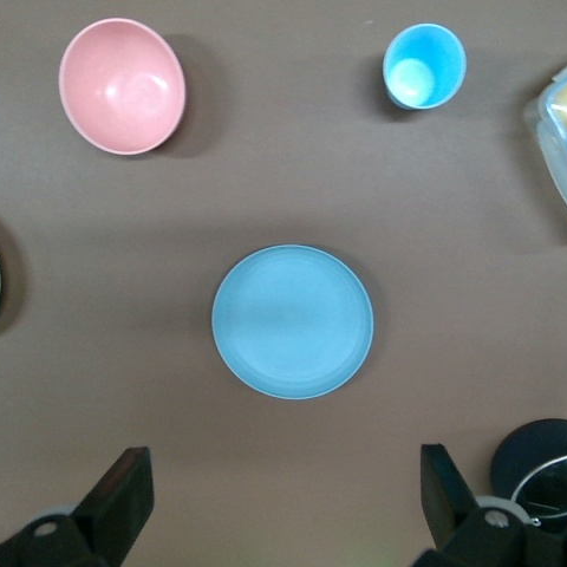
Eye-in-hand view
Straight-line range from the fingertips to the blue plate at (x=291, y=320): 422 mm.
